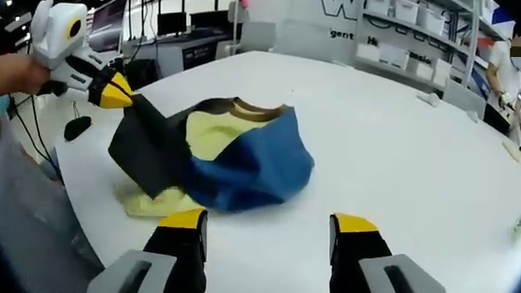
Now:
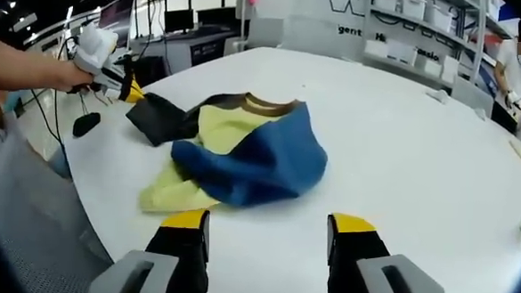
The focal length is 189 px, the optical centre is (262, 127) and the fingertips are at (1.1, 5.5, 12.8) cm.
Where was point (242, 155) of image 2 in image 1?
[227, 161]
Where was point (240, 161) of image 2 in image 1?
[225, 167]
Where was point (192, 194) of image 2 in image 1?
[179, 199]
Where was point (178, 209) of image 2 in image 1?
[165, 214]
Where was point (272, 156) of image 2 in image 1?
[257, 162]
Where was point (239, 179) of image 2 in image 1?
[224, 185]
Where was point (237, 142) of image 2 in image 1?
[222, 147]
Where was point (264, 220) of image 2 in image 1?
[250, 225]
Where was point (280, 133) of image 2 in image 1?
[265, 139]
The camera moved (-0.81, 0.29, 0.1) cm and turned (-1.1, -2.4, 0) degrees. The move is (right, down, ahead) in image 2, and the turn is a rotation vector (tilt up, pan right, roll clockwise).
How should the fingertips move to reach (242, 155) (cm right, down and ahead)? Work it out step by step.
Same point in image 1: (227, 161)
Lens distortion: small
Without the rotation = (227, 161) rotated by (1.1, 2.4, 0) degrees = (235, 157)
Disparity in x = 235 - 242 = -7 px, too small to triangulate
Depth by eye: about 20.7 cm
Right of the camera = (x - centre x) * depth / focal length = (242 - 262) * 20.7 / 189 = -2.2 cm
Down from the camera = (y - centre y) * depth / focal length = (155 - 127) * 20.7 / 189 = 3.1 cm
From the fingertips = (right, down, depth) - fingertips = (-2.2, 3.1, 20.7) - (1.1, 5.5, 12.8) = (-3.3, -2.4, 7.9) cm
Is that point where the fingertips would close? no
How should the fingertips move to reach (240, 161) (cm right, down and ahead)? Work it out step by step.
Same point in image 1: (225, 167)
Lens distortion: small
Without the rotation = (225, 167) rotated by (1.1, 2.4, 0) degrees = (233, 163)
Disparity in x = 233 - 240 = -7 px, too small to triangulate
Depth by eye: about 20.6 cm
Right of the camera = (x - centre x) * depth / focal length = (240 - 262) * 20.6 / 189 = -2.4 cm
Down from the camera = (y - centre y) * depth / focal length = (161 - 127) * 20.6 / 189 = 3.7 cm
From the fingertips = (right, down, depth) - fingertips = (-2.4, 3.7, 20.6) - (1.1, 5.5, 12.8) = (-3.5, -1.8, 7.8) cm
Is that point where the fingertips would close? no
